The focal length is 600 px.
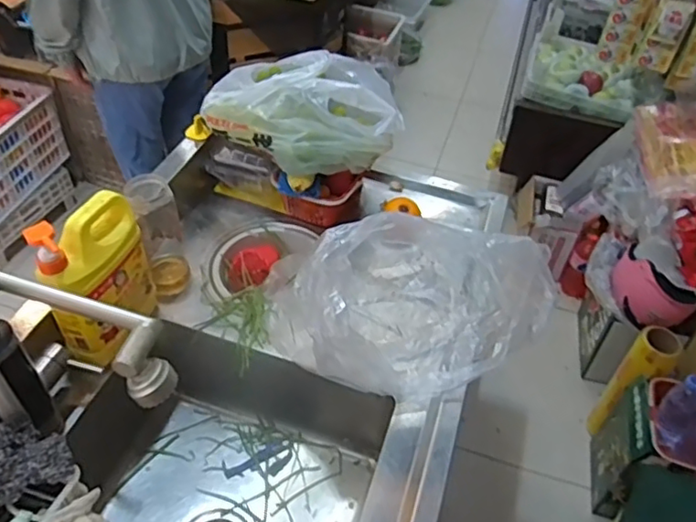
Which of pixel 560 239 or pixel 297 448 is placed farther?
pixel 560 239

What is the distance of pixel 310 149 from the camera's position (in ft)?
3.172

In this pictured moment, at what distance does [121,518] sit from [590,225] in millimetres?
1604

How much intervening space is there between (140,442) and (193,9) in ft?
3.432

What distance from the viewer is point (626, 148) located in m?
1.756

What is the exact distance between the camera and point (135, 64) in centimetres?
143.4

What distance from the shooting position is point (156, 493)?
3.142 feet

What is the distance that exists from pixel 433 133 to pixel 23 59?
1585 mm

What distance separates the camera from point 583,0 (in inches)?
89.19

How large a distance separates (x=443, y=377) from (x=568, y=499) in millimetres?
966

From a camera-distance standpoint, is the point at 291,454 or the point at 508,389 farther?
the point at 508,389

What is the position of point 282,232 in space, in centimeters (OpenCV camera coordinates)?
(-11.8, -5.3, 108.9)

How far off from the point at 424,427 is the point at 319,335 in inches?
7.77

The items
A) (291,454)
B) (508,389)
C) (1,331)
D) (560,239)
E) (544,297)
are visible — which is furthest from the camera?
(560,239)

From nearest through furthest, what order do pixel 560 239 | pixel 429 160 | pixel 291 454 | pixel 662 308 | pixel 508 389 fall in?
pixel 291 454, pixel 662 308, pixel 508 389, pixel 560 239, pixel 429 160

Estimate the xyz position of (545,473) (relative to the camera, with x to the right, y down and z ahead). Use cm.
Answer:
(53.1, 56.4, 164.4)

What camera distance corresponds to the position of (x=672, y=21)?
153.6 cm

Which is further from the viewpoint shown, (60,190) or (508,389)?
(60,190)

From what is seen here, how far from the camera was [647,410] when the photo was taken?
53.82 inches

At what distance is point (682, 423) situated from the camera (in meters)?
1.326

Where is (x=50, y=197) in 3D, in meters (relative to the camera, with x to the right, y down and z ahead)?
(-1.007, -0.218, 2.069)

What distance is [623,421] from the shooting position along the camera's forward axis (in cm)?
147.7

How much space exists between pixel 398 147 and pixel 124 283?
6.212ft
